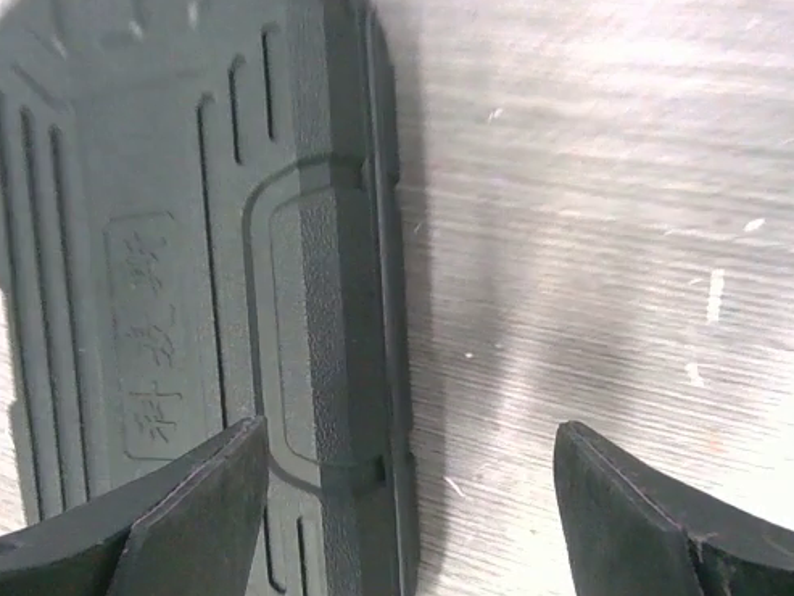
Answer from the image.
Need depth of the black plastic case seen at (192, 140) from the camera. (in centimetres) Answer: 19.1 cm
The black plastic case on the left side of the tool? Yes or no? Answer: yes
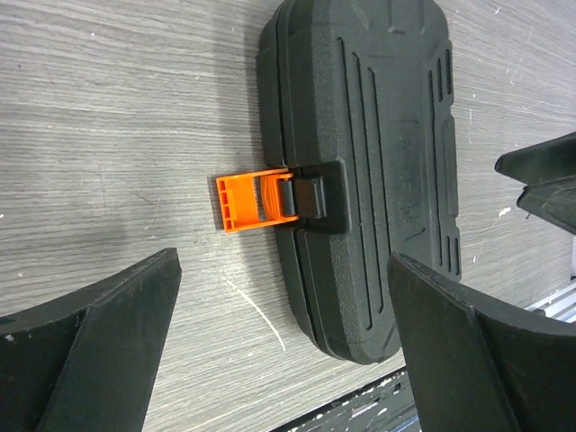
Need depth of the black tool case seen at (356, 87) from the camera. (in centimetres) Answer: 20.8 cm
The black tool case on the left side of the tool? Yes or no? Answer: no
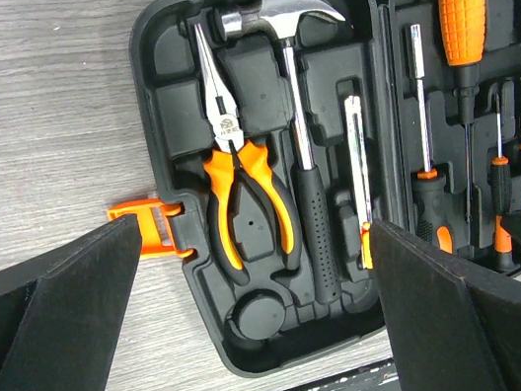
Need depth of the small screwdriver seen at (433, 230) from the camera. (in centimetres) Answer: 28.0 cm
The small screwdriver seen at (433, 230) on the left side of the tool? Yes or no? Answer: no
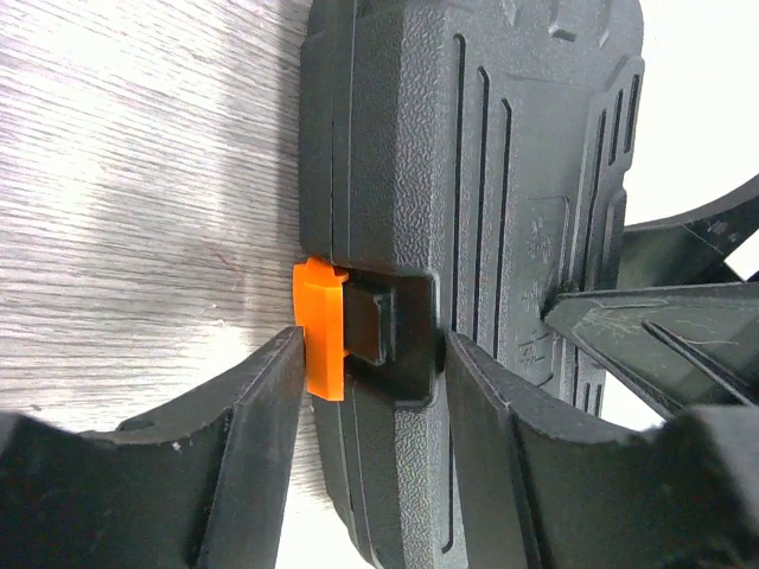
Need depth of the orange latch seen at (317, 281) from the camera. (in centimetres) Answer: 14.6 cm
The orange latch on the left side of the tool? Yes or no? Answer: yes
